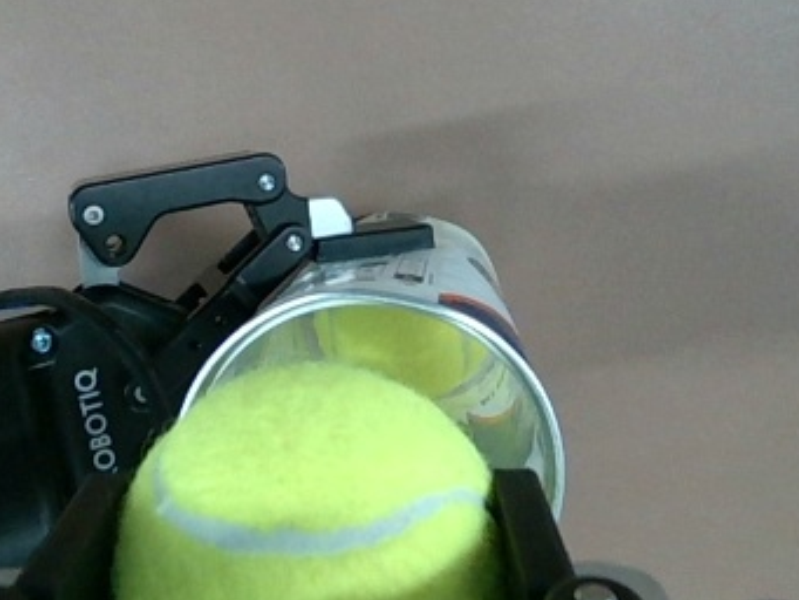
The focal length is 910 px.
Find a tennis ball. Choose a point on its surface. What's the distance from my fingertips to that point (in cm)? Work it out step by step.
Where the fingertips would meet: at (311, 507), depth ~ 16.4 cm
Tennis ball: at (308, 519), depth ~ 12.5 cm
Ahead = object depth - fingertip depth = 12.5 - 16.4 = -3.9 cm
Right of the fingertips ~ 0.2 cm
Down from the fingertips ~ -1.2 cm
Straight-line distance = sqrt(ahead**2 + right**2 + down**2) = sqrt((-3.9)**2 + 0.2**2 + (-1.2)**2) = 4.1 cm
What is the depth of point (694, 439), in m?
0.383
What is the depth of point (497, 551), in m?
0.133
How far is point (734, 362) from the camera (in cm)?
37.8
